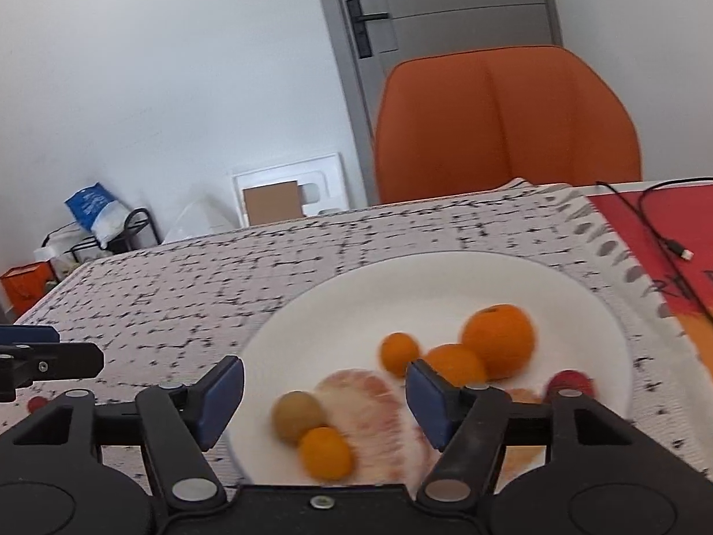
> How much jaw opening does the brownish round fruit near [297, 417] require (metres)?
Roughly 0.027 m
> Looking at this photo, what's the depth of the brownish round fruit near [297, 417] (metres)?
Roughly 0.198 m
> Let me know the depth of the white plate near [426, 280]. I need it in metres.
Roughly 0.280 m
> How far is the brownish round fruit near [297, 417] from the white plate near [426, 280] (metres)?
Roughly 0.131 m
